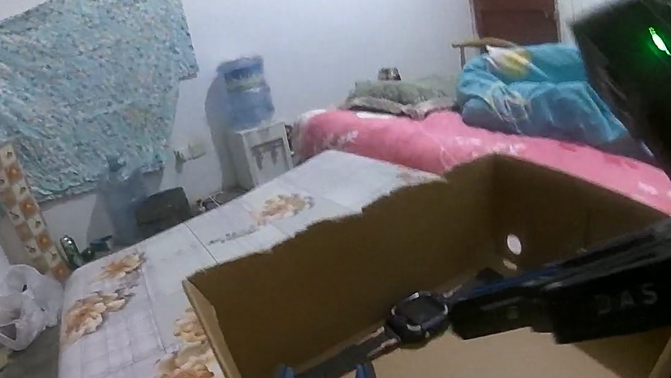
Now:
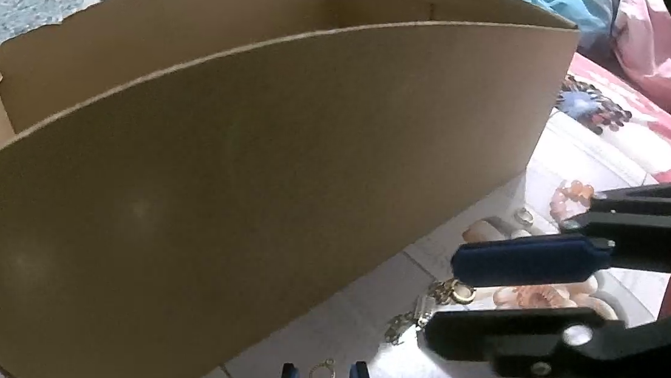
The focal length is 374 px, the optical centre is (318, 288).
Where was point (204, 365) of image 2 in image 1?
out of view
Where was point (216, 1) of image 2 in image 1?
[404, 218]
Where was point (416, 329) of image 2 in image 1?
out of view
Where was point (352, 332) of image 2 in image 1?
out of view
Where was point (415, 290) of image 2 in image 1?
out of view
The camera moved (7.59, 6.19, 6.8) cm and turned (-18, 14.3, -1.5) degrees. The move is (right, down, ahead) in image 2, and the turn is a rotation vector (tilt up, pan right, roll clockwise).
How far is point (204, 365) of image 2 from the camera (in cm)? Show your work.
In image 1: out of view, so can't triangulate
Depth by eye: about 13.3 cm
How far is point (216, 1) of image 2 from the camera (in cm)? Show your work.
In image 1: (404, 218)
Lens distortion: too large to triangulate
Depth by eye: about 20.8 cm
